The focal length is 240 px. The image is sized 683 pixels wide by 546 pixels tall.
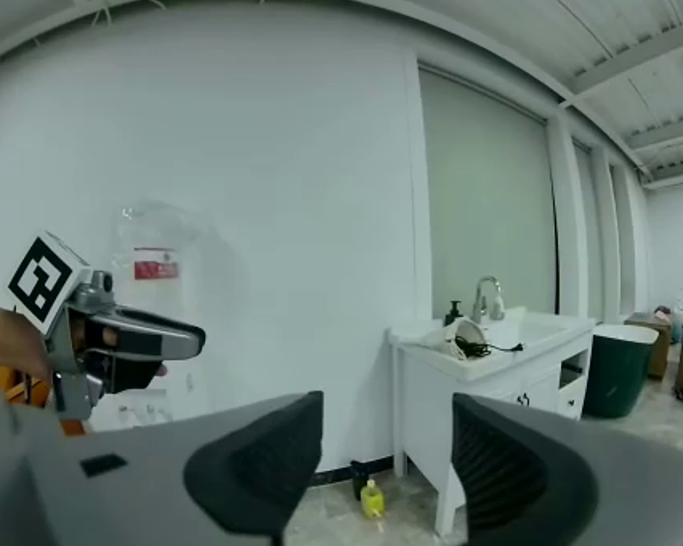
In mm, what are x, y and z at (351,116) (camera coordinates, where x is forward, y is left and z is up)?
(1114, -32, 799)

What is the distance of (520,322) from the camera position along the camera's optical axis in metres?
1.165

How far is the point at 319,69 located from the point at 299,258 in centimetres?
101.8

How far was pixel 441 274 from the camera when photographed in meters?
1.356

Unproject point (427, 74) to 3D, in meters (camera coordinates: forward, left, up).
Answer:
(1.421, -0.577, 1.482)

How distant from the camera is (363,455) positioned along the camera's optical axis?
1.099 m

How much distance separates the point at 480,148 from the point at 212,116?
1705 mm

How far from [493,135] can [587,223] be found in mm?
1614

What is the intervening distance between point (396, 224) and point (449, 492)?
1.198 meters

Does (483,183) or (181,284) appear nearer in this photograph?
(181,284)

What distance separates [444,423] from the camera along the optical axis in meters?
0.716

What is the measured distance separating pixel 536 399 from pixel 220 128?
184.0cm

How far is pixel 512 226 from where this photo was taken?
1.523m

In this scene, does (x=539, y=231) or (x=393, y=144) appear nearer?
(x=393, y=144)

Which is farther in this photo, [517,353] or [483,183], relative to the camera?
[483,183]

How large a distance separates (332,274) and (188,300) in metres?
0.631

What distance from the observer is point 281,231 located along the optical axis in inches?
41.25

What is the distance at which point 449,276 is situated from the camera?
136.9 cm

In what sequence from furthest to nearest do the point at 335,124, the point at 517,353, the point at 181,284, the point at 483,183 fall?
1. the point at 483,183
2. the point at 335,124
3. the point at 181,284
4. the point at 517,353

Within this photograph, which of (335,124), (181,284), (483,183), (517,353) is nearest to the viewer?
(517,353)

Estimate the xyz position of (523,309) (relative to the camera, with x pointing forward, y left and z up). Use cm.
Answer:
(132.8, -120.6, -24.9)

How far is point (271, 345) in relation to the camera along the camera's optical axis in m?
1.031

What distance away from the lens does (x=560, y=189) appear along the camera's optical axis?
1.646 metres
